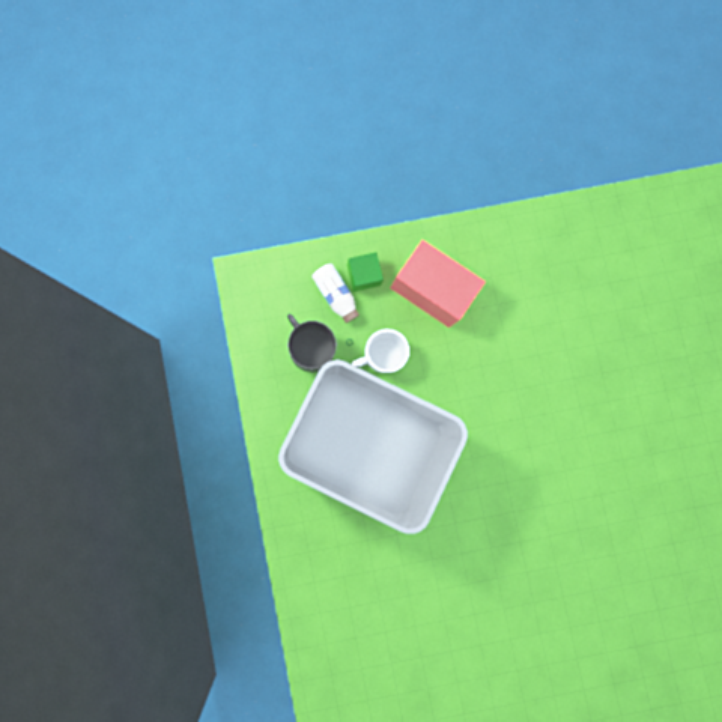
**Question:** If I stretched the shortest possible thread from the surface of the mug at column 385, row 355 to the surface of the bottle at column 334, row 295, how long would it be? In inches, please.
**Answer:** ~1.9 inches

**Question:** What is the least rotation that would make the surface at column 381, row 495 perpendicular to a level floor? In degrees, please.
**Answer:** ~89°

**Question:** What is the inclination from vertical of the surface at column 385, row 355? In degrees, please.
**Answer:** ~90°

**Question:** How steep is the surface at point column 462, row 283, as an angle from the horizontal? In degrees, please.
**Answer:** ~0°

